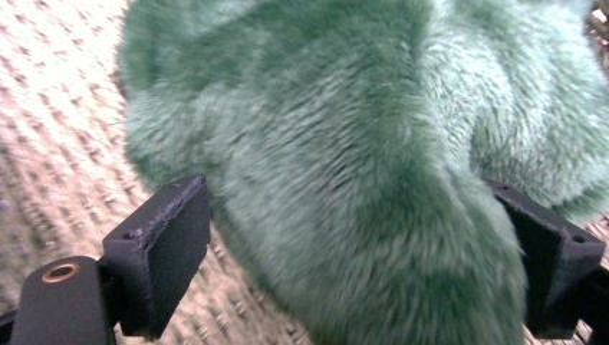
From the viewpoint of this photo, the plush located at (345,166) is 8.3 cm away.
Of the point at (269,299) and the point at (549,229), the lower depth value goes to the point at (549,229).
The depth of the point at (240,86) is 9.8 cm.
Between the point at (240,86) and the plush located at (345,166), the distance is 4.3 cm.
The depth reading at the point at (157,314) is 6.9 cm.
